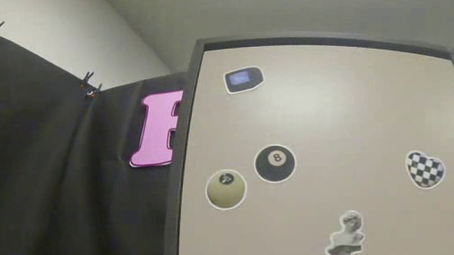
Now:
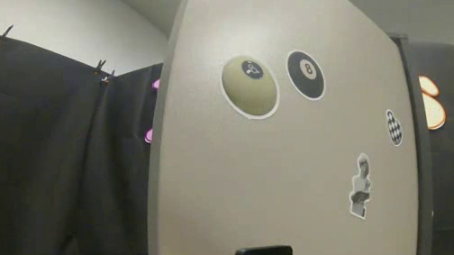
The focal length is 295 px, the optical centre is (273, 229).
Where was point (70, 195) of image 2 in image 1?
[50, 213]
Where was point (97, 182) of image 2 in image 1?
[77, 202]
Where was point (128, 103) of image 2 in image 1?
[113, 121]
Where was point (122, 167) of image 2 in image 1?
[103, 189]
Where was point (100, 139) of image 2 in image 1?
[82, 158]
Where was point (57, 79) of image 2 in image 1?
[44, 93]
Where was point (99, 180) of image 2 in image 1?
[79, 201]
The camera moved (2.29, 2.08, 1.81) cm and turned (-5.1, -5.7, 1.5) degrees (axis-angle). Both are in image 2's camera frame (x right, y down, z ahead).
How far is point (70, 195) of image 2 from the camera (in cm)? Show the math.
Same point in image 1: (50, 213)
Lens distortion: too large to triangulate
Depth ≈ 88.5 cm
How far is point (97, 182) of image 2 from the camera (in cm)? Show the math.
Same point in image 1: (77, 202)
Lens distortion: too large to triangulate
Depth ≈ 88.4 cm
